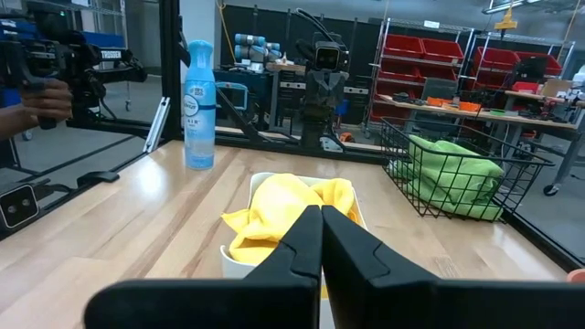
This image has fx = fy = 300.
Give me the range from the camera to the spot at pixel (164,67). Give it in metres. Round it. 0.70 metres
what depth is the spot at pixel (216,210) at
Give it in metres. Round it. 0.46 metres
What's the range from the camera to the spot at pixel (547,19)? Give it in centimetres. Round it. 387 centimetres
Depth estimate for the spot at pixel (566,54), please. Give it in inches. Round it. 152 inches
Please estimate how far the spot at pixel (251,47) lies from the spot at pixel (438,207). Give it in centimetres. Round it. 246 centimetres
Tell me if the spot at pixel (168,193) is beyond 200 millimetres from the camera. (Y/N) Y
